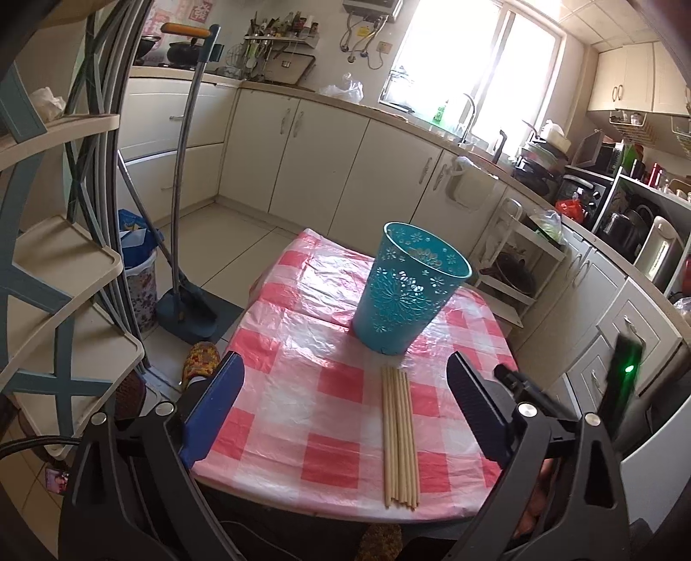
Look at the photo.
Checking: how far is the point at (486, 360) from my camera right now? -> 43.5 cm
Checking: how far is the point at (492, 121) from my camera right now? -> 139.2 cm
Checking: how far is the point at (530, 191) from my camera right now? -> 104.3 cm
